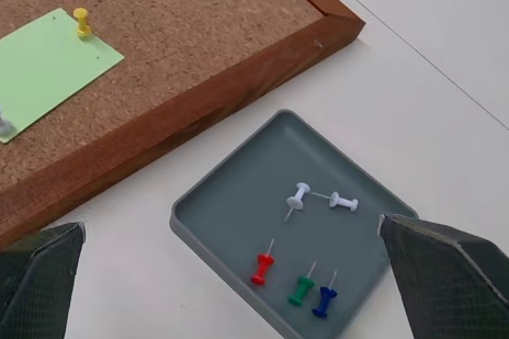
If the green note were slid sideways to the nearer side edge of the photo, which edge would it reach, left or right?
Left.

Would panning the wrist camera slightly left bring the green note nearer the image centre?
Yes.

